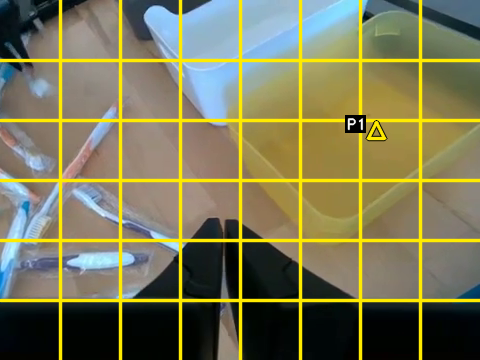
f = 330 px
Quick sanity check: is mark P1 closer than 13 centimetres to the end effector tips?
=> no
